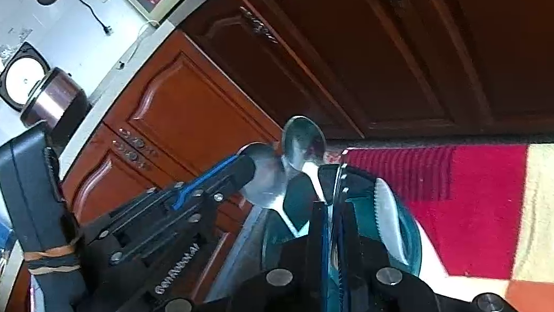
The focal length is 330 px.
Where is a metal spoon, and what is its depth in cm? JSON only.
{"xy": [302, 145], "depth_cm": 21.4}
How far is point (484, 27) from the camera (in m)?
0.564
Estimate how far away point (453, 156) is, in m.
0.270
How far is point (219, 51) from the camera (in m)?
1.049
